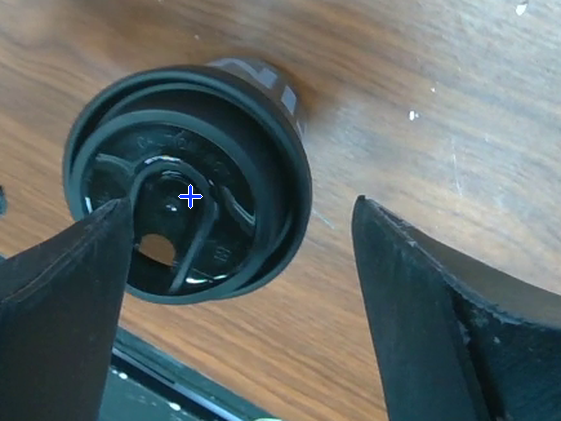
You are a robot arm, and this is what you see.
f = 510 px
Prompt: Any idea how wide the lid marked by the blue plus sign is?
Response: 3.4 inches.

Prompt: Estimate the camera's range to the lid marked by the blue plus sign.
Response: 6.5 inches.

